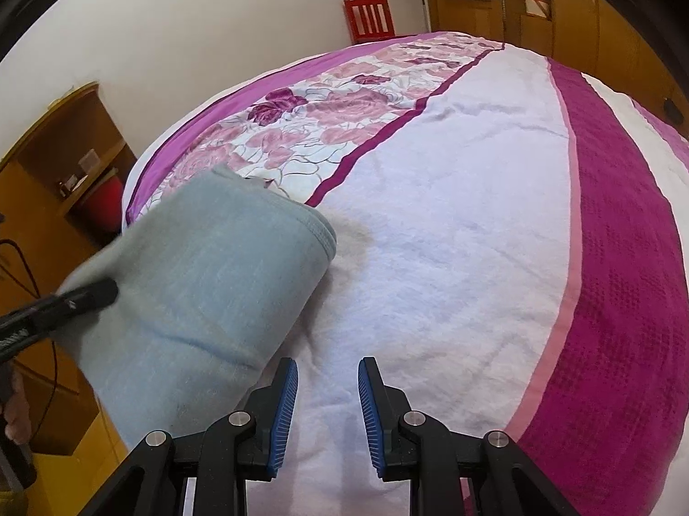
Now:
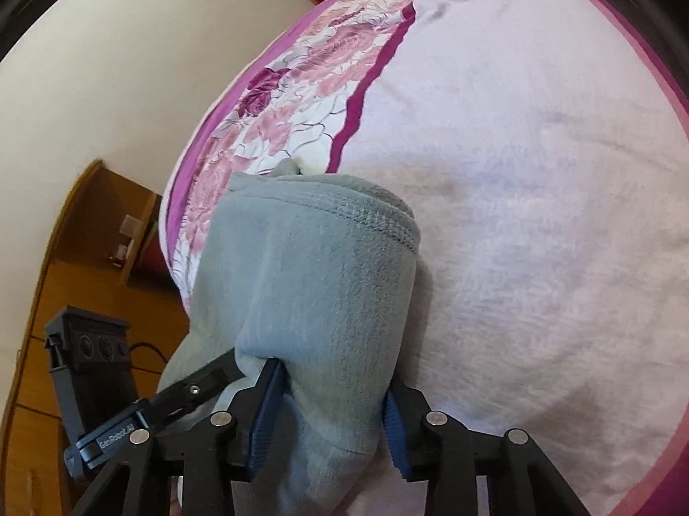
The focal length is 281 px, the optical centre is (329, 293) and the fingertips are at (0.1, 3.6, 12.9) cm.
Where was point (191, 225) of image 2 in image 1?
[171, 190]
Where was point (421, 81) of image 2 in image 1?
[399, 168]
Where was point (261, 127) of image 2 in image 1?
[266, 140]
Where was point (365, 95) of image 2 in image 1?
[357, 160]
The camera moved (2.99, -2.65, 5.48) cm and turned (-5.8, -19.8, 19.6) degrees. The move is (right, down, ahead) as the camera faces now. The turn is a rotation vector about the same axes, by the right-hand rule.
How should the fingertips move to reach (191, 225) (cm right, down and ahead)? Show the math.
Same point in image 1: (171, 190)
Lens distortion: too large to triangulate
Estimated depth ≈ 29.8 cm
Right of the camera ≈ -16.5 cm
Down from the camera ≈ -8.1 cm
Offset = (right, down, depth) - fingertips = (-16.5, -8.1, 29.8) - (0.1, 3.6, 12.9) = (-16.6, -11.7, 16.9) cm
Would the fingertips close on that exact spot? no
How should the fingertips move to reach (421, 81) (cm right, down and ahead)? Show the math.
Same point in image 1: (399, 168)
Lens distortion: too large to triangulate
Estimated depth ≈ 13.0 cm
Right of the camera ≈ 5.7 cm
Down from the camera ≈ -13.2 cm
Offset = (right, down, depth) - fingertips = (5.7, -13.2, 13.0) - (0.1, 3.6, 12.9) = (5.6, -16.8, 0.1) cm
Would the fingertips close on that exact spot? no
